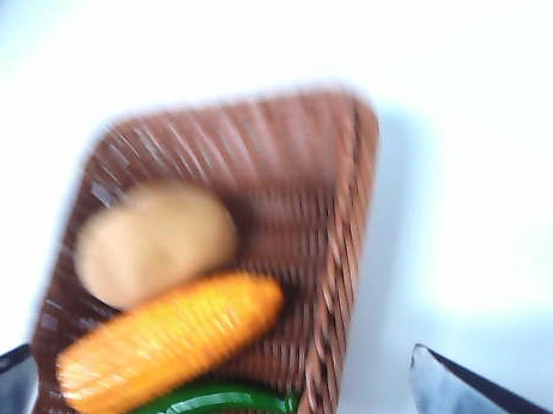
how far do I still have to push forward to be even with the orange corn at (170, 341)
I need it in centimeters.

About 13.1cm.

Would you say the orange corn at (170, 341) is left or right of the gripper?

Left.

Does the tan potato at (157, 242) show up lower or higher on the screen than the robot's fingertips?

Higher.

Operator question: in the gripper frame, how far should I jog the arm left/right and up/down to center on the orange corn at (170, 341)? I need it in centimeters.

Left 2.8cm; down 7.2cm.

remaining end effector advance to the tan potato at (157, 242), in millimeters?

About 155mm.

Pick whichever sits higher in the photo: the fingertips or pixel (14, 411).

The fingertips.

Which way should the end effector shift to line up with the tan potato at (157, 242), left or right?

Left.

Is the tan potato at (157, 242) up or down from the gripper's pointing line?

Down.

